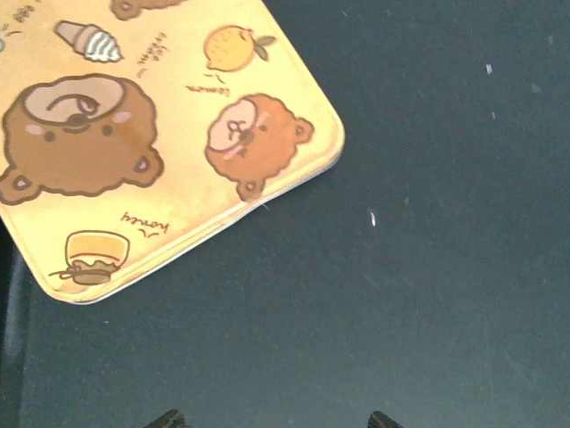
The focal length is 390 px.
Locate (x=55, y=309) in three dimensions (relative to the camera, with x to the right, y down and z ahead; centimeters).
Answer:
(-11.6, 4.8, 19.1)

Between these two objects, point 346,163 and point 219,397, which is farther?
point 346,163

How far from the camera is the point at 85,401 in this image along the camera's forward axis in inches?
7.34

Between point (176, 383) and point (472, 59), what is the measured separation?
27.5 cm

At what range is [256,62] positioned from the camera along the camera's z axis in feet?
0.76

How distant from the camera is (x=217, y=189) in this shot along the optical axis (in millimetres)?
212

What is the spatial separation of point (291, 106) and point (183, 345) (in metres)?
0.15

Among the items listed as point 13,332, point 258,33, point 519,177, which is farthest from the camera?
point 519,177

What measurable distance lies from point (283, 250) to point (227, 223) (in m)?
0.04

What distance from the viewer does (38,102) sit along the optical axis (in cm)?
20.6

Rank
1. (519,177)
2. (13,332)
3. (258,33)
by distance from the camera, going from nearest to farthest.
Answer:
(13,332), (258,33), (519,177)

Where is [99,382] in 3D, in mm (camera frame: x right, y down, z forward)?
(-93, 84, 189)

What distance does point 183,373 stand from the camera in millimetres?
197

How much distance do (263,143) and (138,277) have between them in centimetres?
10.0

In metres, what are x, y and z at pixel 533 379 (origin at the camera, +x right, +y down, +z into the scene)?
(0.149, 0.099, 0.233)

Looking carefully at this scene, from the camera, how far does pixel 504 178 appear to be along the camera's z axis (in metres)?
0.25

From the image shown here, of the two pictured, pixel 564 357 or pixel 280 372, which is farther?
pixel 564 357

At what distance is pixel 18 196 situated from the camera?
0.19 m

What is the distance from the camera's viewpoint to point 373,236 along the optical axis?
23.0 cm

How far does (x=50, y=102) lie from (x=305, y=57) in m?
0.15

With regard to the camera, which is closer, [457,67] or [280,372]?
[280,372]

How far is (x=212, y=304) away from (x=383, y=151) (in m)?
0.14

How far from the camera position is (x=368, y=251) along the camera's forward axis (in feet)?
0.75
